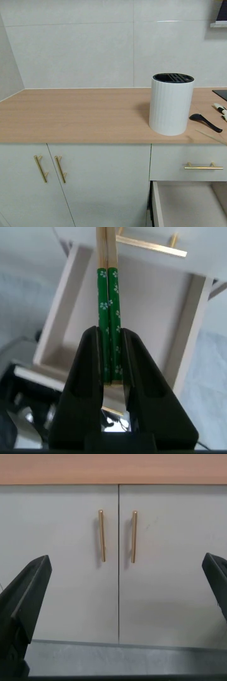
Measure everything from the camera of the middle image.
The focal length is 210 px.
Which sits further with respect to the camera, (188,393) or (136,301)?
(188,393)

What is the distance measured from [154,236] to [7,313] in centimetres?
92.8

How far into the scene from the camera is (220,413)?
901 millimetres

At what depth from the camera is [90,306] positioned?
64.6 centimetres

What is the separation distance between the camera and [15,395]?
830 mm

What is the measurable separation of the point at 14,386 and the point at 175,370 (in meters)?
0.653

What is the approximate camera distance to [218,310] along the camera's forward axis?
0.601m

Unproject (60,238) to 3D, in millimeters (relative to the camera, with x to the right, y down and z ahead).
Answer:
(-115, -223, 442)

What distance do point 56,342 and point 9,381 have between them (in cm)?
38.6

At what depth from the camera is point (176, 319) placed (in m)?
0.639

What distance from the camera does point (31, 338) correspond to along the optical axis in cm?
101.0

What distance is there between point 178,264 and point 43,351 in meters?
0.362

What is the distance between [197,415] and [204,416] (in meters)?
0.025

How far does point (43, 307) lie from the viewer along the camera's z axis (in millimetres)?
1021

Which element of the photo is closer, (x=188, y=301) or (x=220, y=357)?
(x=188, y=301)

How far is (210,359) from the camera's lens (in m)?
0.936

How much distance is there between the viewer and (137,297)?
0.649 meters

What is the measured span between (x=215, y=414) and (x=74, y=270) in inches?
31.91

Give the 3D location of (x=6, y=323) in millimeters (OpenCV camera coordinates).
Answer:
(-559, -87, 1028)

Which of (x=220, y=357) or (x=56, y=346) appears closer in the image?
(x=56, y=346)

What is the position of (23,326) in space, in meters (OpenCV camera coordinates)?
(-0.459, -0.069, 1.021)
